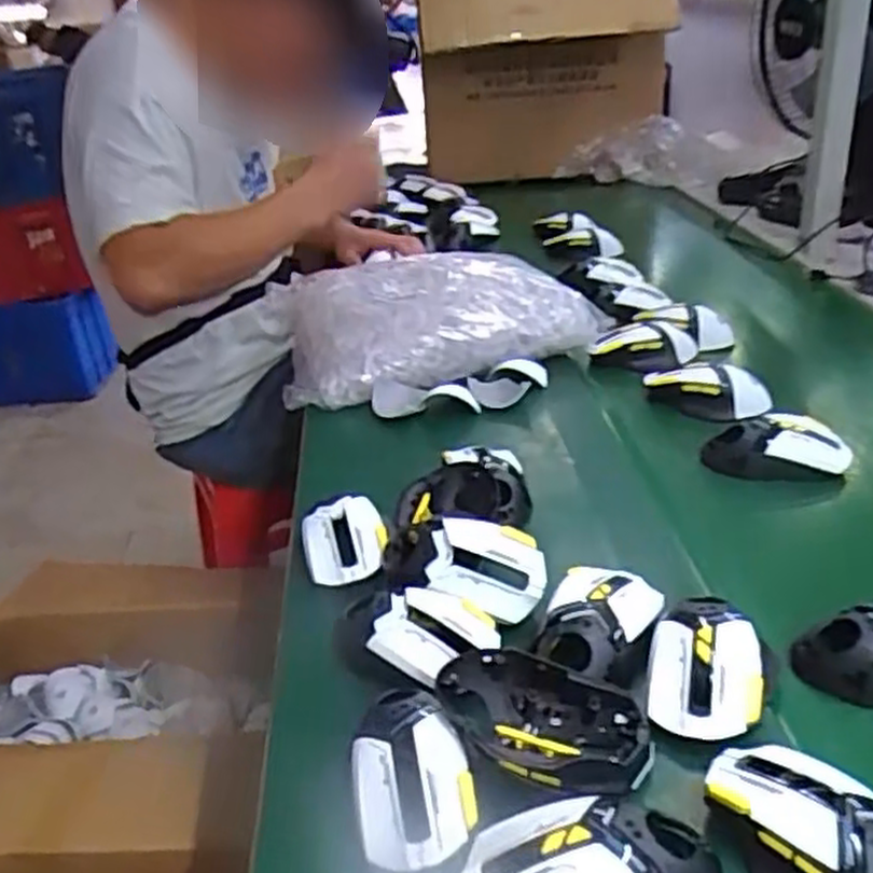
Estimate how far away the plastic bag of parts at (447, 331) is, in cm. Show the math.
Endpoints: (283, 394), (610, 319)
Physical size ≈ 39.8 cm
Size in the image = √((610 − 283)² + (394 − 319)²) = 335 px
Focal length ≈ 840 px
Distance = focal length × physical size / size in the image = 840 × 39.8 / 335 = 99.8 cm
